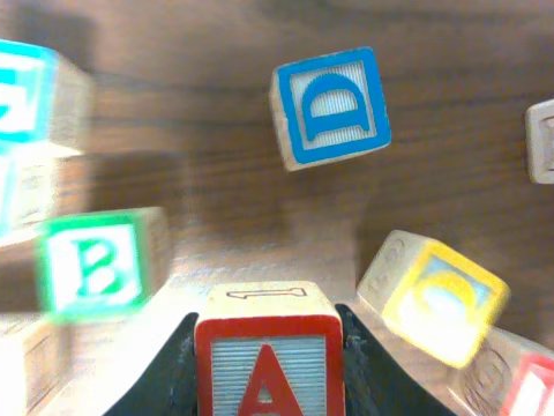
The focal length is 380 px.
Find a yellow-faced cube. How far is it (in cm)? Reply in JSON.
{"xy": [438, 296], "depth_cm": 11.4}
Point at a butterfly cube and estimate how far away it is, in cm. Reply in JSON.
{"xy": [9, 91], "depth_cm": 11.0}
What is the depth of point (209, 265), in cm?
14.3
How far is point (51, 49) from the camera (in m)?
0.140
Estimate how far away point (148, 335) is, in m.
0.144
